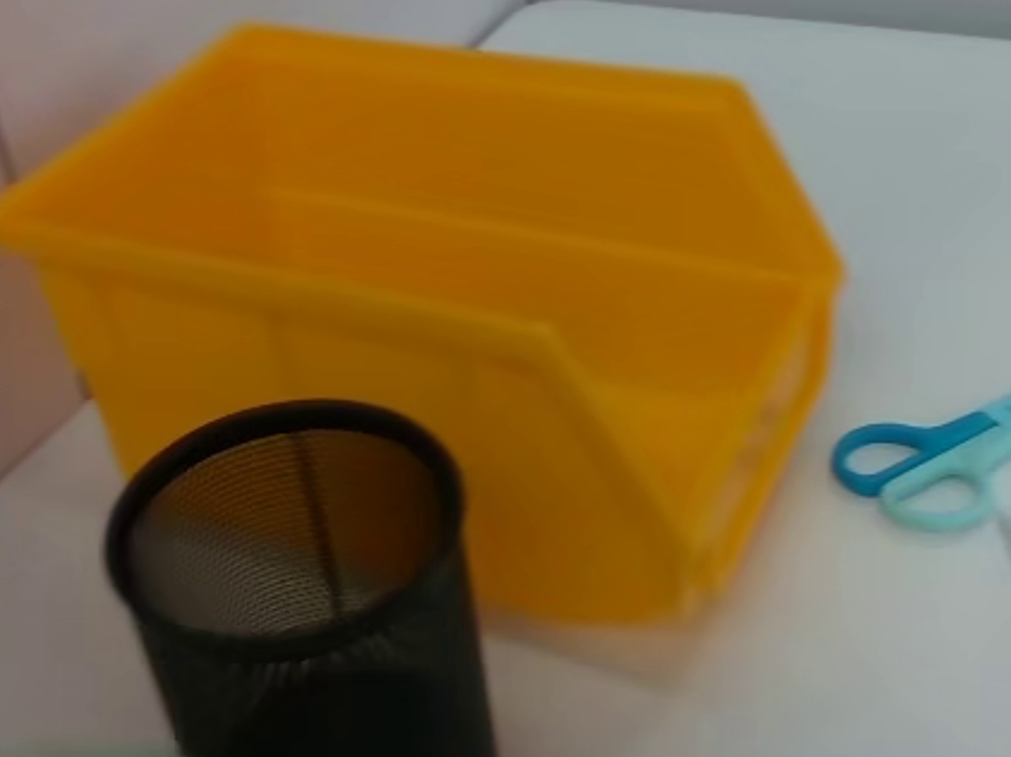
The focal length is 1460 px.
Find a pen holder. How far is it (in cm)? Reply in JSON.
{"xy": [317, 671], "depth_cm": 30.4}
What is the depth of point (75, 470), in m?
0.512
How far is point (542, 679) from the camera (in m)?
0.414
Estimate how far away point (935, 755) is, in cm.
37.9
